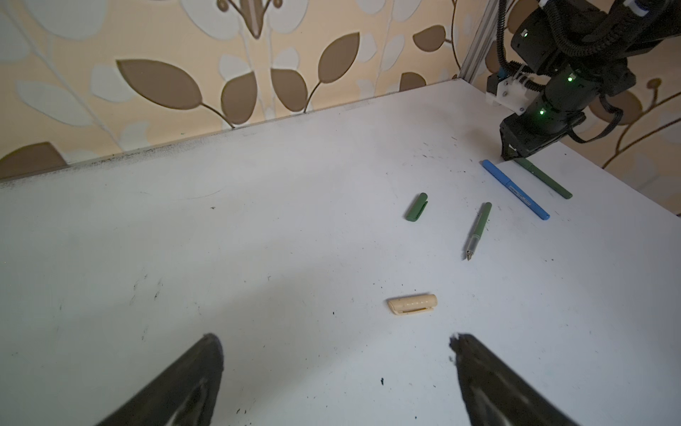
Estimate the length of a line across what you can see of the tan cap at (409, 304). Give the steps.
Real size ≈ 5.9 cm
Edges: (388, 307), (437, 301)
Size in pixels = √((437 − 388)² + (307 − 301)²) = 49 px
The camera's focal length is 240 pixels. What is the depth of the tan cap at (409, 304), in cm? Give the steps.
Distance = focal length × real size ÷ size in pixels = 240 × 5.9 ÷ 49 = 28.9 cm
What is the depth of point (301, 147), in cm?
45.6
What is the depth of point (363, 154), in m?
0.455
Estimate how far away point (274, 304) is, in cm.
28.1
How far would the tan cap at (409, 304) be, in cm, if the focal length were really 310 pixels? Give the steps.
Distance = focal length × real size ÷ size in pixels = 310 × 5.9 ÷ 49 = 37.3 cm
